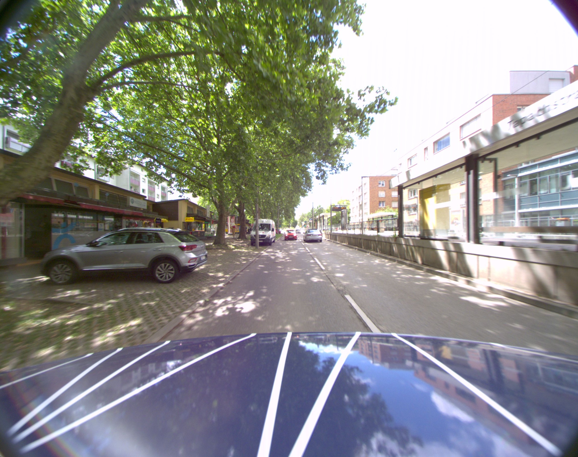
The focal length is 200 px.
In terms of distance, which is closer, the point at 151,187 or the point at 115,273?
the point at 115,273

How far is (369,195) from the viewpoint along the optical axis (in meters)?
54.7

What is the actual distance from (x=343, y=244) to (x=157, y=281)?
14525mm

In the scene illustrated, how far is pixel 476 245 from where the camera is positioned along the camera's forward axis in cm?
521

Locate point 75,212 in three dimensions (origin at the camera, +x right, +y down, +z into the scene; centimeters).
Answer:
(-994, -83, 941)

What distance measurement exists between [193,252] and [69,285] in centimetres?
312

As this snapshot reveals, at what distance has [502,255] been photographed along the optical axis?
14.7 feet

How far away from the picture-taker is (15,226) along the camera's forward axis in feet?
22.7

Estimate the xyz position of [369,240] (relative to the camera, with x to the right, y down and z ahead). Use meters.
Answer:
(4.75, 0.57, 12.11)

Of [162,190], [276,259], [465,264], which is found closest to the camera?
[465,264]

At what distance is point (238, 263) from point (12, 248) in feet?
24.9

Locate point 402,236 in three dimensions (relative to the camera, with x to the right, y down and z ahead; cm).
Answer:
(487, 23, 882)

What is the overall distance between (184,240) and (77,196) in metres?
8.65

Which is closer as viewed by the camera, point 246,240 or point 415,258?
point 415,258

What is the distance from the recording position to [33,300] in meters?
4.66

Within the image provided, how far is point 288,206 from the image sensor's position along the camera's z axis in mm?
51152

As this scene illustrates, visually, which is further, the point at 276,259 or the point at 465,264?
the point at 276,259

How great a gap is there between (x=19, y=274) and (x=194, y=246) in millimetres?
6142

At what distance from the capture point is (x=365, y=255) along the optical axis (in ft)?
37.8

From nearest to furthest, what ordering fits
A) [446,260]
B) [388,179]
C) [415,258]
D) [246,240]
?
[446,260], [415,258], [246,240], [388,179]

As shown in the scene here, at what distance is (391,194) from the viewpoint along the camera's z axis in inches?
2126

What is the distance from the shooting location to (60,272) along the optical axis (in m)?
5.66

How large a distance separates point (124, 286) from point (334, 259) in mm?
8472
